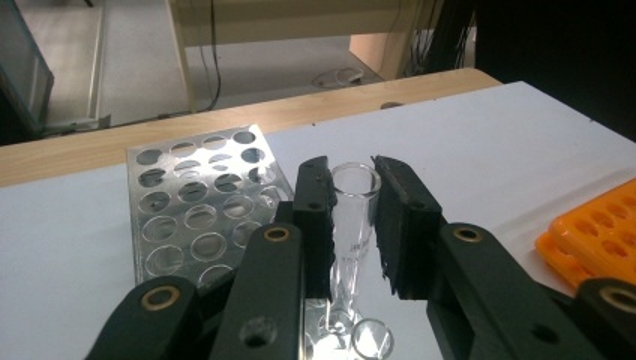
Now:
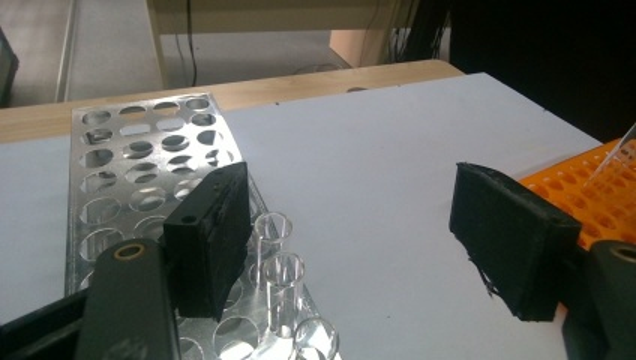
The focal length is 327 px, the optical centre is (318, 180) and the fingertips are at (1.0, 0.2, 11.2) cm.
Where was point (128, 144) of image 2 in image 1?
[182, 183]
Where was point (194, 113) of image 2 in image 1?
[242, 147]
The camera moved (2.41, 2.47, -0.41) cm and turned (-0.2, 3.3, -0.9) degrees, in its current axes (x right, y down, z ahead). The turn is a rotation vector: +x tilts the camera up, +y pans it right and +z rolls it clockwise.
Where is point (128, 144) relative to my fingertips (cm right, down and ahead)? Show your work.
Match in image 1: (182, 183)
Lens distortion: small
Without the rotation = (182, 183) rotated by (0.2, -3.3, 0.9) degrees = (159, 180)
Parallax in y = 180 - 144 = 36 px
Pixels from centre = 180 - 180 = 0 px
Depth = (focal length * move down - pixels from centre * move ahead) / parallax = (327 * 2.47 - 0 * (-0.41)) / 36 = (807.69 - 0) / 36 = 807.69 / 36 = 22.4 cm
Right of the camera = (x - centre x) * depth / focal length = (128 - 318) * 22.4 / 327 = -13.0 cm
Down from the camera = (y - centre y) * depth / focal length = (144 - 180) * 22.4 / 327 = -2.5 cm
Offset = (right, down, depth) - fingertips = (-13.0, -2.5, 22.4) - (1.0, 0.2, 11.2) = (-14.0, -2.7, 11.2) cm
Would closing now pinch that exact spot? no
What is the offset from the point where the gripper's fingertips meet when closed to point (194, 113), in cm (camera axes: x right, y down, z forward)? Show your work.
Match in image 1: (242, 147)
Lens distortion: small
Without the rotation = (242, 147) rotated by (0.2, -3.3, 0.9) degrees = (222, 144)
Parallax in y = 144 - 113 = 31 px
Pixels from centre = 144 - 180 = -36 px
Depth = (focal length * move down - pixels from centre * move ahead) / parallax = (327 * 2.47 - (-36) * (-0.41)) / 31 = (807.69 - 14.76) / 31 = 792.93 / 31 = 25.6 cm
Right of the camera = (x - centre x) * depth / focal length = (194 - 318) * 25.6 / 327 = -9.7 cm
Down from the camera = (y - centre y) * depth / focal length = (113 - 180) * 25.6 / 327 = -5.2 cm
Offset = (right, down, depth) - fingertips = (-9.7, -5.2, 25.6) - (1.0, 0.2, 11.2) = (-10.7, -5.4, 14.4) cm
Would closing now pinch that exact spot? no
